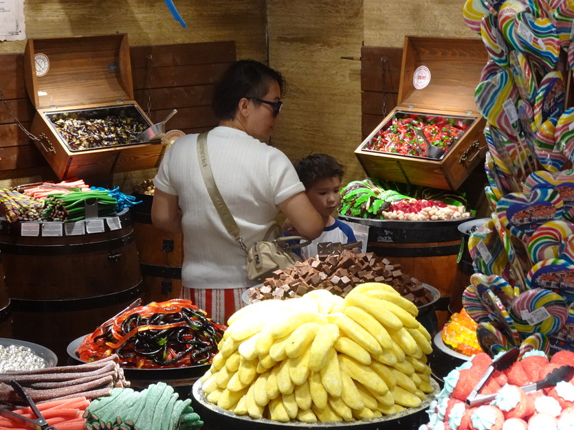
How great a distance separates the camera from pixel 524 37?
2.09 m

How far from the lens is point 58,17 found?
6012 millimetres

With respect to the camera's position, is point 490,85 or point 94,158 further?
point 94,158

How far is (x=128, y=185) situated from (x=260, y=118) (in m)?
2.96

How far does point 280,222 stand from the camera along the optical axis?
7043mm

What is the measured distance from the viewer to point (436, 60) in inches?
216

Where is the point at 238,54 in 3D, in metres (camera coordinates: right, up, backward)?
(-0.40, 1.32, -7.04)

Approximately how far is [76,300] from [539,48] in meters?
3.31

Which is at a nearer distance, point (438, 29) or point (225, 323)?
point (225, 323)

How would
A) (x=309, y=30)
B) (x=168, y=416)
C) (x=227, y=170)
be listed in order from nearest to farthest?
(x=168, y=416), (x=227, y=170), (x=309, y=30)

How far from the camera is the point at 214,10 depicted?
269 inches

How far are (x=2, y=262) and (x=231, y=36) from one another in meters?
3.02

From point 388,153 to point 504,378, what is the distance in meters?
3.48

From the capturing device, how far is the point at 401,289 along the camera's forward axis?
10.5 ft

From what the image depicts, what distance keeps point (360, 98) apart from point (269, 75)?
101 inches

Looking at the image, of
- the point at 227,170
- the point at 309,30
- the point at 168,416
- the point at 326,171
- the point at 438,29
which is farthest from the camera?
the point at 309,30

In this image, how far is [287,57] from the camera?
693 cm

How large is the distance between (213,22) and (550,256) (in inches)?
201

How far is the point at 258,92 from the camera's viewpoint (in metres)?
3.74

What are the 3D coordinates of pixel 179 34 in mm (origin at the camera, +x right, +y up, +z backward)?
(-830, 1396, -6652)

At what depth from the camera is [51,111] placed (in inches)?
227

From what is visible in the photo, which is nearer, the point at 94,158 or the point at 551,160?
the point at 551,160

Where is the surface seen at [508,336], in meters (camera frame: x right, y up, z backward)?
(0.60, -0.33, -2.33)
